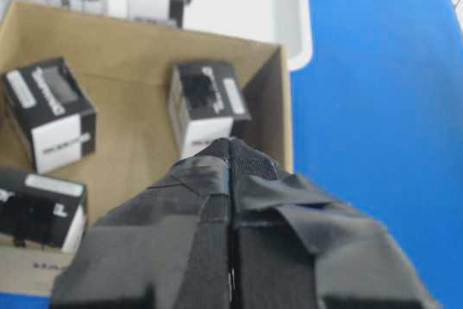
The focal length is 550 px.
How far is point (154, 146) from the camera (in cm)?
42.6
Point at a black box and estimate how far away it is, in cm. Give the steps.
Position in the image: (53, 113)
Edge pixels: (34, 64), (72, 161)
Span in pixels = √((72 - 34)² + (161 - 64)²) = 104 px
True span ≈ 7.4 cm
Depth = focal length × true span / span in pixels = 550 × 7.4 / 104 = 39.1 cm
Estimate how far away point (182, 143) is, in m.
0.412
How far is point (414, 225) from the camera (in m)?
0.426
